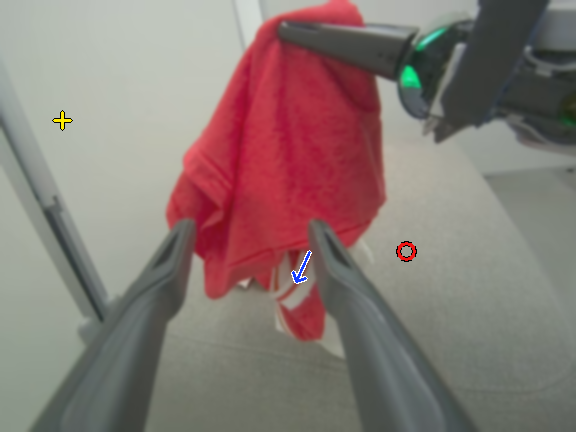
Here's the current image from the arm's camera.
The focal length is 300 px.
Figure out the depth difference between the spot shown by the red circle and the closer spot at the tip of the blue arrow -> 7.4 inches
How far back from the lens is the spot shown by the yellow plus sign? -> 21.4 inches
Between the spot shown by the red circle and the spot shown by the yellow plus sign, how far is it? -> 26.6 inches
